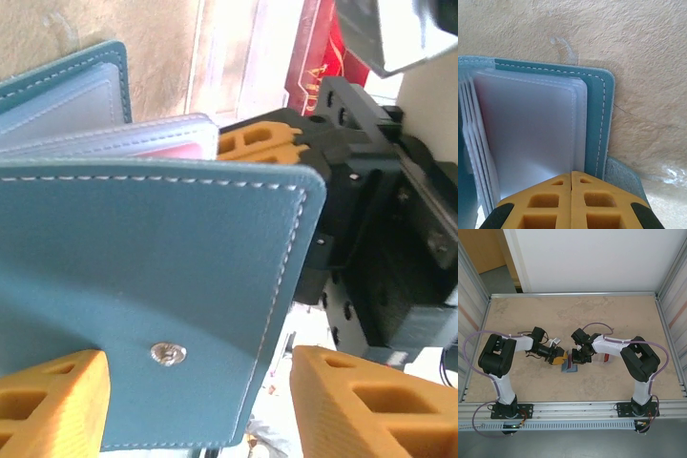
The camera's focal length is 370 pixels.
Input: Along the hand's own axes, what displacement gets it to the edge-cropped credit cards at <175, 139>? No need to be exact.
Output: 0 cm left, 5 cm up and 2 cm forward.
Input: Along the hand's own axes, what displacement gets it to the small teal-blue folding card holder at <101, 277>? No need to be exact.
Output: 2 cm left, 3 cm up and 0 cm back.
